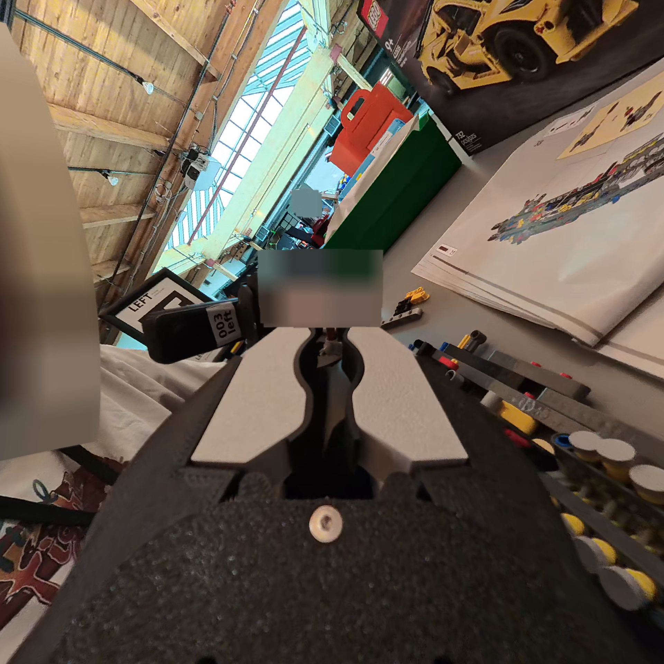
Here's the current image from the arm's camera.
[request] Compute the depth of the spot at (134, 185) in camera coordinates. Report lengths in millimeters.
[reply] It's 4360 millimeters away.
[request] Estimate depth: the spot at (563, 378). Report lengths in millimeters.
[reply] Around 129 millimeters.
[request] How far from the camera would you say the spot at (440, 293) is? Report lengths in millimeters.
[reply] 288 millimeters, roughly.
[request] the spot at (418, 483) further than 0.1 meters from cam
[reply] Nope
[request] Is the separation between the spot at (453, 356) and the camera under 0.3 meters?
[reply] Yep
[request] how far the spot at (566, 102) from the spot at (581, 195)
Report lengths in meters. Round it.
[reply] Roughly 0.20 meters in a straight line.
